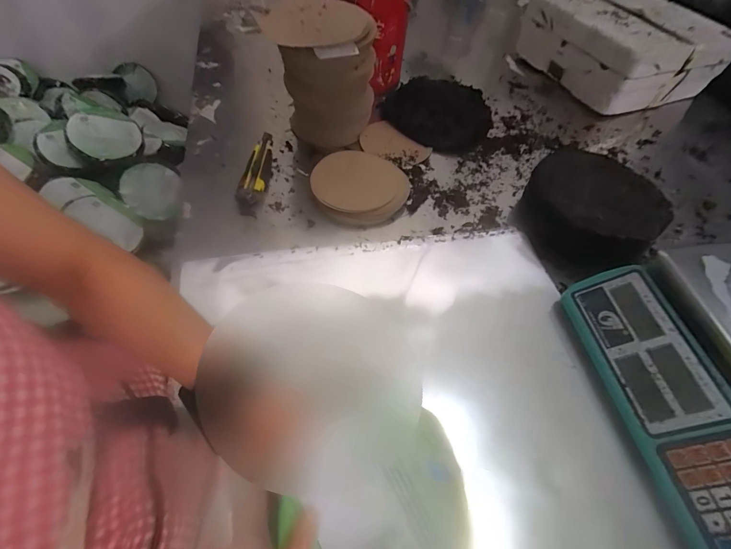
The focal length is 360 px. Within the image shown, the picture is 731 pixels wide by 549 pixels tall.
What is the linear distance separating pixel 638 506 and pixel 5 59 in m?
1.928

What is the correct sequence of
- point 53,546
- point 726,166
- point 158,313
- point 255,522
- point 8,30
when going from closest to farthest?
1. point 53,546
2. point 158,313
3. point 255,522
4. point 726,166
5. point 8,30

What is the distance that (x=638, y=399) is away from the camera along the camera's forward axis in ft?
1.311

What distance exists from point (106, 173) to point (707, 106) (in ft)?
4.673

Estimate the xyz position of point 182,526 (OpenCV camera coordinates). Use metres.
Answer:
(-0.199, 0.273, 0.396)

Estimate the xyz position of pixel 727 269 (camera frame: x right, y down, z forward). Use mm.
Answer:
(417, -5, 420)

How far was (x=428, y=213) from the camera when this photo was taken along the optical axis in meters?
0.591

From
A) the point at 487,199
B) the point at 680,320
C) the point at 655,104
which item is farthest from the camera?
the point at 655,104

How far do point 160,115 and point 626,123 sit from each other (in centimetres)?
141.3

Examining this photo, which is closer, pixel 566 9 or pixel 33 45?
pixel 566 9

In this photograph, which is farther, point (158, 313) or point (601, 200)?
point (601, 200)

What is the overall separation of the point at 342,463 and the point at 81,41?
1717 millimetres

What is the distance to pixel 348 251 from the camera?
0.525m

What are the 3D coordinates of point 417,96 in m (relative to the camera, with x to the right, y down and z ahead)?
(0.104, -0.358, 0.731)

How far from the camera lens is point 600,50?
0.739m

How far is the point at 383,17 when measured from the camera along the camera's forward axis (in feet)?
2.041

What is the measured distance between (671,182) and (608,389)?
1.619 ft

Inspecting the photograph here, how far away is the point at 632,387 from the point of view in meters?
0.406

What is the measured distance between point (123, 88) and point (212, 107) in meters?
0.984

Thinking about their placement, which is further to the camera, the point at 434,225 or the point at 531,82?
the point at 531,82

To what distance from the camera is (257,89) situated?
749mm

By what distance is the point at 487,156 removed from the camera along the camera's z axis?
2.224 feet

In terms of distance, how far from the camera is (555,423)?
16.61 inches
